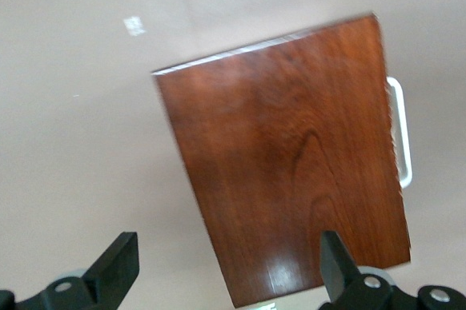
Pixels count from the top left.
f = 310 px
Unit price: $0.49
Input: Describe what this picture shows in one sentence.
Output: A glossy brown wood-grain box or panel with a white handle on one side lies on a pale surface, with two black gripper fingers at the bottom of the view.
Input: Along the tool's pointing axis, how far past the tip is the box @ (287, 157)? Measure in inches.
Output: 8.4 in.
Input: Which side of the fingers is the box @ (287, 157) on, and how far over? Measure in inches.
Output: Right: 2.2 in.
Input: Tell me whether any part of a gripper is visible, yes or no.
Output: Yes, parts of a gripper are visible.
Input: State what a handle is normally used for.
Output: A handle is used for gripping something to pull, open or carry it.
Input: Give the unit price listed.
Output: $0.49
